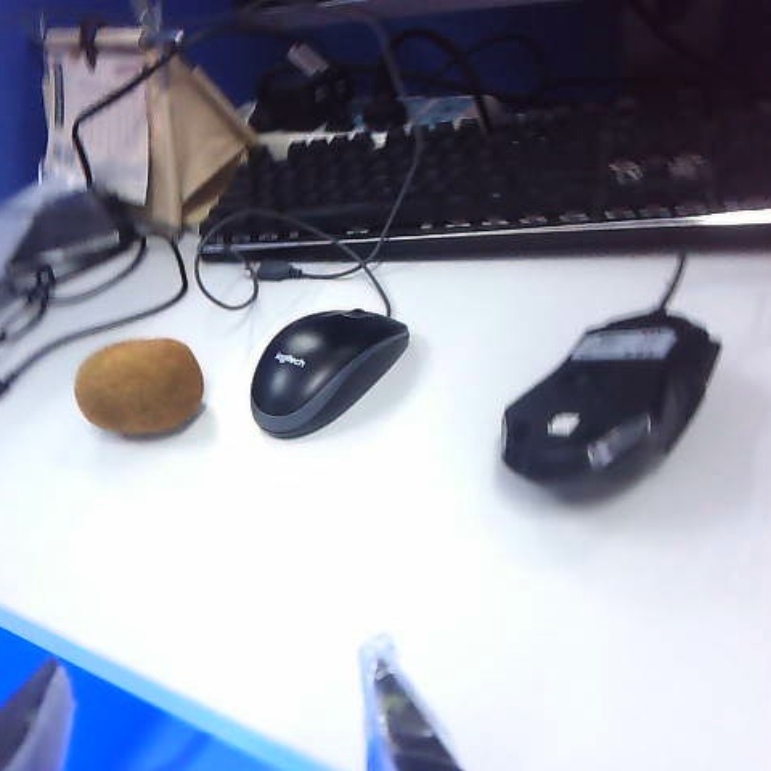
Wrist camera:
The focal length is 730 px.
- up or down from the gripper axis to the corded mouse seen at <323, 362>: down
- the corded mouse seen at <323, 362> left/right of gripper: right
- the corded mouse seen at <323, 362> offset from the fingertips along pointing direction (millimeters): 274
